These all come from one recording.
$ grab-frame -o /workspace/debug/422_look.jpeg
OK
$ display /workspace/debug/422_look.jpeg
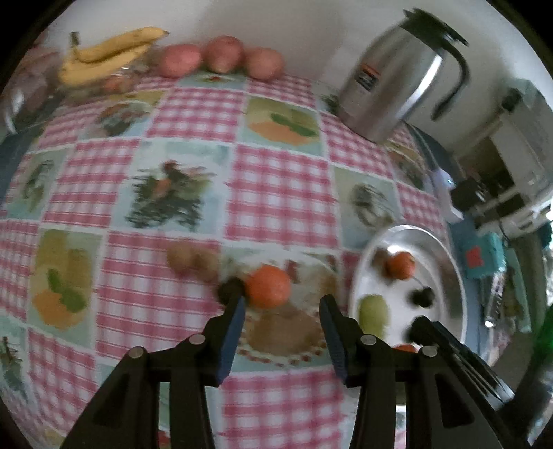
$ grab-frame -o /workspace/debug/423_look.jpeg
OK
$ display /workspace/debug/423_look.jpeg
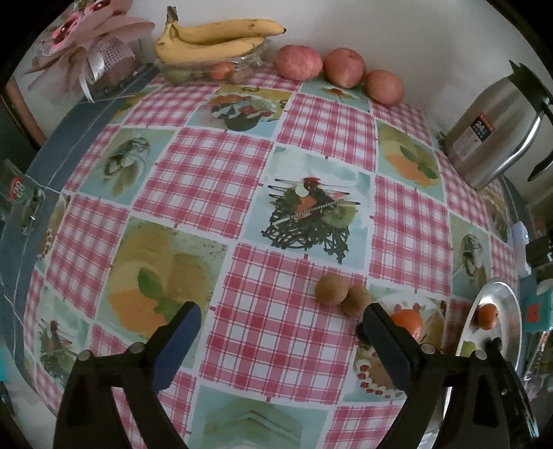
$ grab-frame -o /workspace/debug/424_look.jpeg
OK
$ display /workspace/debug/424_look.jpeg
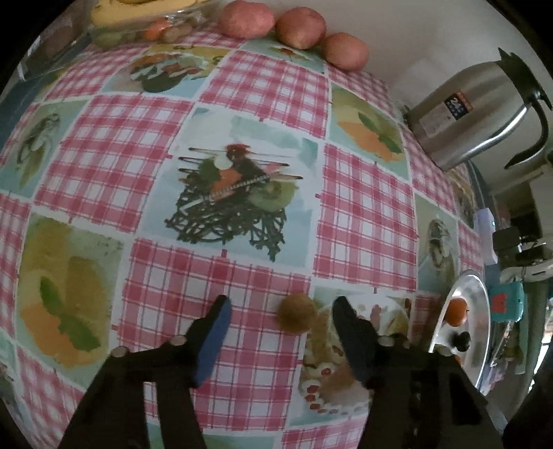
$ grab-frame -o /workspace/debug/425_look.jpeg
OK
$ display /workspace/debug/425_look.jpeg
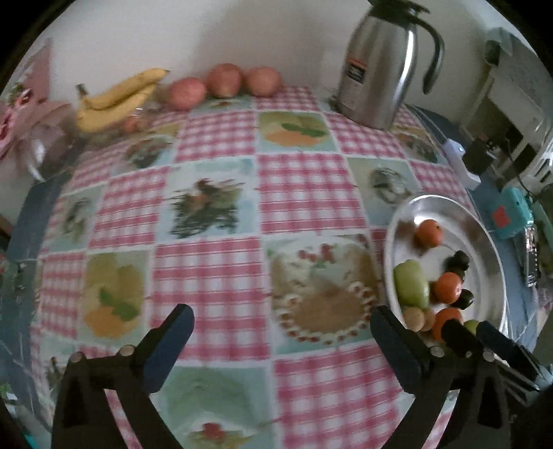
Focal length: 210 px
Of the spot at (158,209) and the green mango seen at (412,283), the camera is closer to the green mango seen at (412,283).
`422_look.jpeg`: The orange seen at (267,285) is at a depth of 16.2 centimeters.
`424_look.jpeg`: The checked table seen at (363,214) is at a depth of 17.2 centimeters.
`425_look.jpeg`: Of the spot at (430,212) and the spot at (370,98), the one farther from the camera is the spot at (370,98).
